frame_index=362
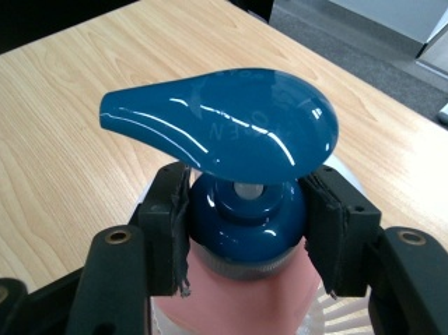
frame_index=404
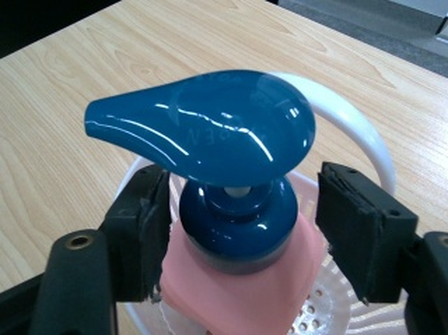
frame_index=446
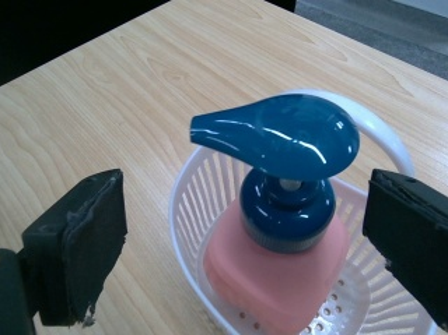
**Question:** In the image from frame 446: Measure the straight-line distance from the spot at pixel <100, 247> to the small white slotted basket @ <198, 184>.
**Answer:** Roughly 0.115 m.

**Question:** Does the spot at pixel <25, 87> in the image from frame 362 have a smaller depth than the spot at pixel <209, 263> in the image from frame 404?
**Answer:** No.

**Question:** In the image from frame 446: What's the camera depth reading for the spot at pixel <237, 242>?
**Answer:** Roughly 0.140 m.

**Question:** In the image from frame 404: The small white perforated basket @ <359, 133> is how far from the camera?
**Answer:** Roughly 0.086 m.

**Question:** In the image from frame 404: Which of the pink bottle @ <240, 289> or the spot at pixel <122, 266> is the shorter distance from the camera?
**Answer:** The spot at pixel <122, 266>.

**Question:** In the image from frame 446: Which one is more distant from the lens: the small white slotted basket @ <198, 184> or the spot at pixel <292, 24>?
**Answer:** The spot at pixel <292, 24>.

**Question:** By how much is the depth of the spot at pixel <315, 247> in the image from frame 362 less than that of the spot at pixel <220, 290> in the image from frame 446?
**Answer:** 0.073 m.

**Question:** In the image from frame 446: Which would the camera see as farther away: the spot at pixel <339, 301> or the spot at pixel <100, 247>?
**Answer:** The spot at pixel <339, 301>.

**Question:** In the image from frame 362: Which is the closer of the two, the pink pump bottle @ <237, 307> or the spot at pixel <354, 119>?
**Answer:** The pink pump bottle @ <237, 307>.

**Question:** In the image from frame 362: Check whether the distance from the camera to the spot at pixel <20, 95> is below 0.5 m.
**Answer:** Yes.

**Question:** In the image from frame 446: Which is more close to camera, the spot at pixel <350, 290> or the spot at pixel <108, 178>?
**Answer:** The spot at pixel <108, 178>.

